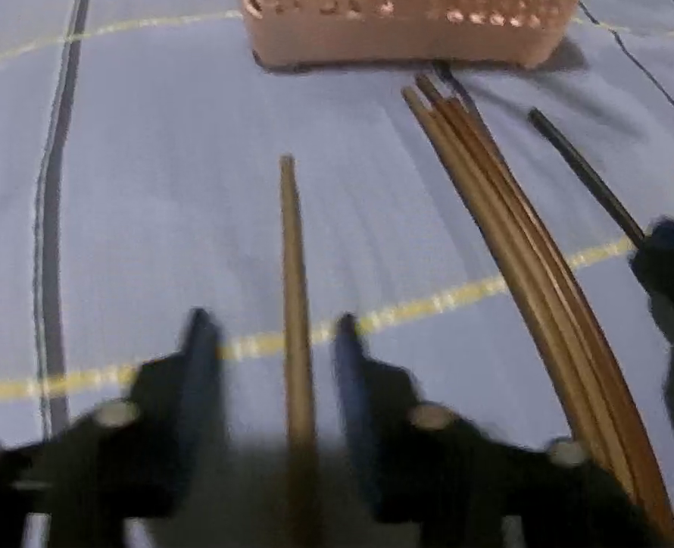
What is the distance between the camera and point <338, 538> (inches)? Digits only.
4.2
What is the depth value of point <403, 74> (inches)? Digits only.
7.3
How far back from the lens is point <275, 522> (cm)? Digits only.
10.6
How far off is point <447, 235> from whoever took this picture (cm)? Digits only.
15.4
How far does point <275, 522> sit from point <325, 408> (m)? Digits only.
0.033
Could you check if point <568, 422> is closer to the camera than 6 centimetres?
no
